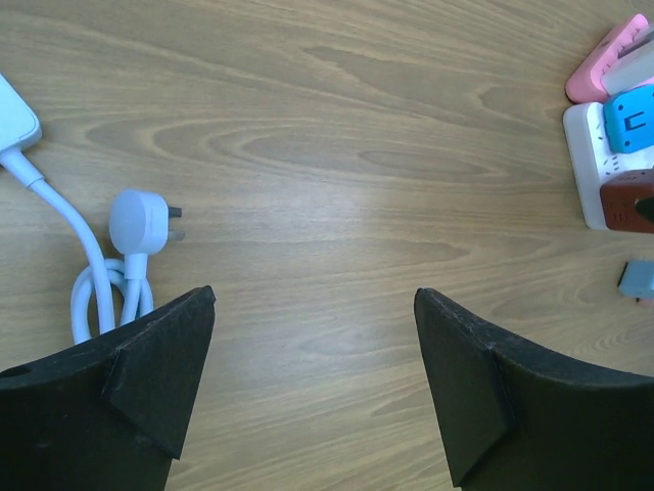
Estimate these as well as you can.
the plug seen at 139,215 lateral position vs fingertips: Left 3.7 in.
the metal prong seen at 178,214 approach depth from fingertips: 3.7 in.
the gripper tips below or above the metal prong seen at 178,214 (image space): Below.
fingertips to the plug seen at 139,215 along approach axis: 2.6 in.
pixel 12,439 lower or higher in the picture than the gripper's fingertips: Lower.
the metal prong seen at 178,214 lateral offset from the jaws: Left 3.5 in.
